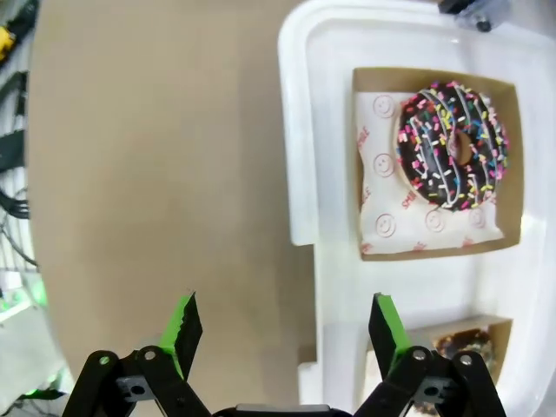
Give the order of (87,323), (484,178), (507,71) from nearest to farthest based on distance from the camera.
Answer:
(484,178) → (507,71) → (87,323)

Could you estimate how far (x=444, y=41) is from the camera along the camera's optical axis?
7.98 inches

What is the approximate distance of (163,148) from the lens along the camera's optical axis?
231 millimetres

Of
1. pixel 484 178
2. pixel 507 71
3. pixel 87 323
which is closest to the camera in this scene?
pixel 484 178

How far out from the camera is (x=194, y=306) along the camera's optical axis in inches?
5.22

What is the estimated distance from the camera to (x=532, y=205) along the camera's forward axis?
0.227 m

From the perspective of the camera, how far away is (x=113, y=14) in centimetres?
21.5

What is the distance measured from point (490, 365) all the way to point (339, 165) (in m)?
0.225

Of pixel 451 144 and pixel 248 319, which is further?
pixel 248 319

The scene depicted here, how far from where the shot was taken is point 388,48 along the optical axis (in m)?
0.205

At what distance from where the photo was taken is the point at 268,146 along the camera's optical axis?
0.754 feet

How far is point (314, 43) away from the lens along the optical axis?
20.1 cm

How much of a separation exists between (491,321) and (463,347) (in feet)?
0.113

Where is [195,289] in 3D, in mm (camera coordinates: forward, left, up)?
(246, 68, -60)

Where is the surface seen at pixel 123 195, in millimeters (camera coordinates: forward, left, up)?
(237, 126, 17)

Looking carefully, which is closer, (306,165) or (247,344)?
(306,165)

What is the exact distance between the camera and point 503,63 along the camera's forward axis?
0.684 ft

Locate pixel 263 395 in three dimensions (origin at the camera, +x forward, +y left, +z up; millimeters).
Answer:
(261, 14, -167)

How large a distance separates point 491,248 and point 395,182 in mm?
94

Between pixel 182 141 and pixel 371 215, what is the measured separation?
0.153 metres

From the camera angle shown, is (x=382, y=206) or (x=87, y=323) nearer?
(x=382, y=206)

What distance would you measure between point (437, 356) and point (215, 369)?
0.719 ft

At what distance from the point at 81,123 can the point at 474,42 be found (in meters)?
0.347
